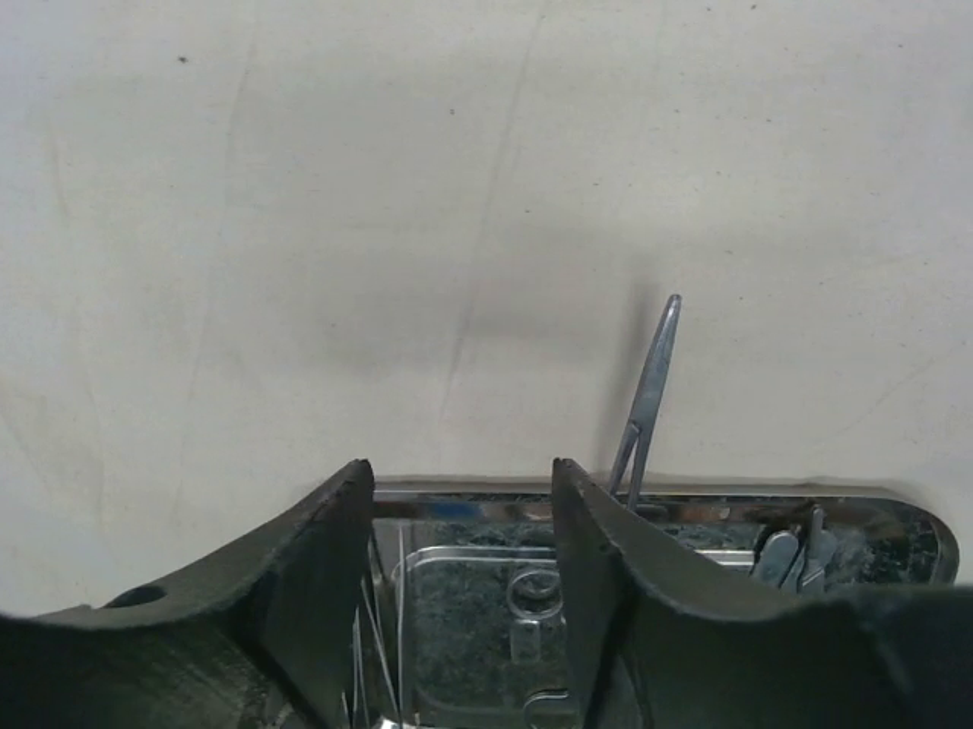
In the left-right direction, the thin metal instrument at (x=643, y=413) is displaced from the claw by 0.059 m right.
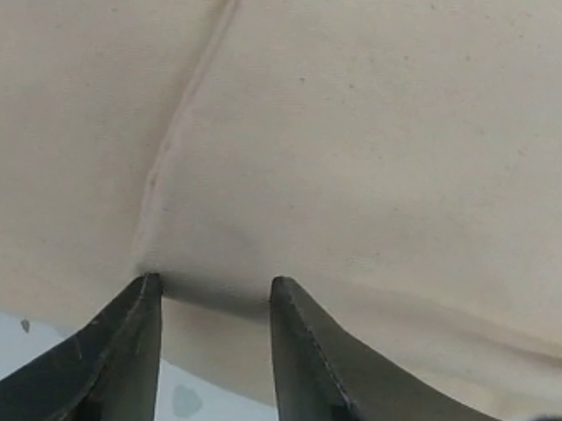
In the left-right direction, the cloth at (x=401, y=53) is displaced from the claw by 0.044 m right.
